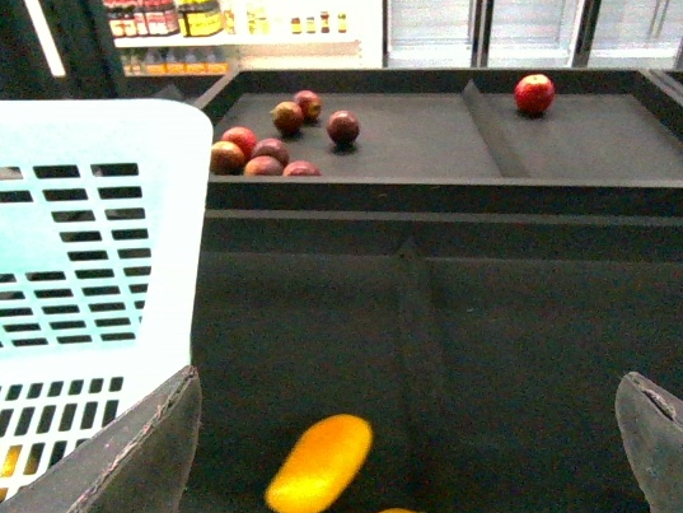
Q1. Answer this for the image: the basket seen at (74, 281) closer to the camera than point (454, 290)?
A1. Yep

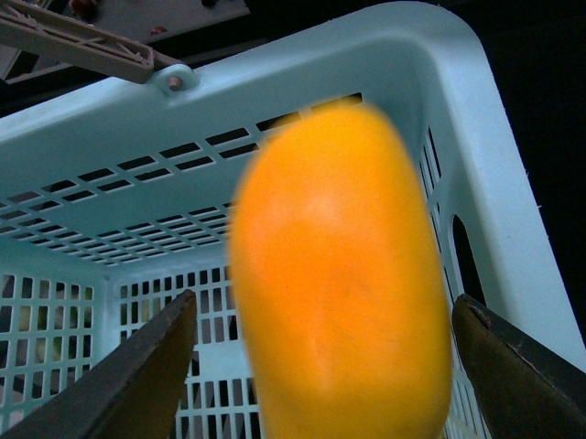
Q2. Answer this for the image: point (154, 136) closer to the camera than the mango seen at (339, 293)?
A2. Nope

